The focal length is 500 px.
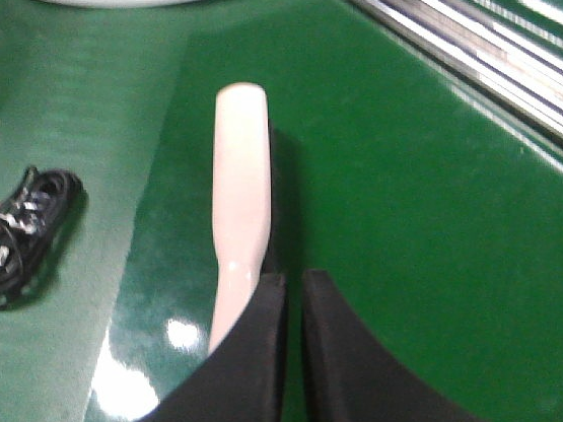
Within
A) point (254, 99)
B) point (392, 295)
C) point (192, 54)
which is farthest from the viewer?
point (192, 54)

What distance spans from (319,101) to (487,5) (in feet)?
0.670

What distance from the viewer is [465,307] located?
331 mm

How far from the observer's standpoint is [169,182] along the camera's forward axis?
15.94 inches

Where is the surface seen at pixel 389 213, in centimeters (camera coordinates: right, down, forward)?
(8.0, 0.2, 37.2)

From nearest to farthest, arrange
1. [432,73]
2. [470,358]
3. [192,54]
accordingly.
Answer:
[470,358]
[432,73]
[192,54]

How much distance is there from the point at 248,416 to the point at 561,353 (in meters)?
0.303

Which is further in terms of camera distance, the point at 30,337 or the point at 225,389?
the point at 30,337

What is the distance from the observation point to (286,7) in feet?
1.656

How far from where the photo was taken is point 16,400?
32.9 centimetres

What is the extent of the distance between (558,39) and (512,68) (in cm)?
6.0

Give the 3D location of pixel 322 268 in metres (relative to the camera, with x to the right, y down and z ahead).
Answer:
(0.029, 0.040, 0.355)

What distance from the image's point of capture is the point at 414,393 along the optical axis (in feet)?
0.237

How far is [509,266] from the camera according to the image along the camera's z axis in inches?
13.46

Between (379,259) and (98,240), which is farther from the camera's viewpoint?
(98,240)

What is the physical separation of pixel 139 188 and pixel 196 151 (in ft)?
0.179

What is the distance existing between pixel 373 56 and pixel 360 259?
0.207 metres

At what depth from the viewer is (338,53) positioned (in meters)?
0.464

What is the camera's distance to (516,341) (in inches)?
12.52

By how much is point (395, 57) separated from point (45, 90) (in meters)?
0.326

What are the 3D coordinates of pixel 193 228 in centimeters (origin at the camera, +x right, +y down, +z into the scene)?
(-6.6, 1.3, 38.1)

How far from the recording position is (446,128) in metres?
0.407

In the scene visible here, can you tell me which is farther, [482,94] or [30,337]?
[482,94]
